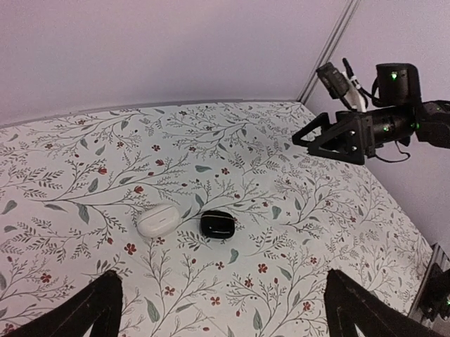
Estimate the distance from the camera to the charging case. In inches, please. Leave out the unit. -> 12.6
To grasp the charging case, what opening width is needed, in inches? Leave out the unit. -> 1.7
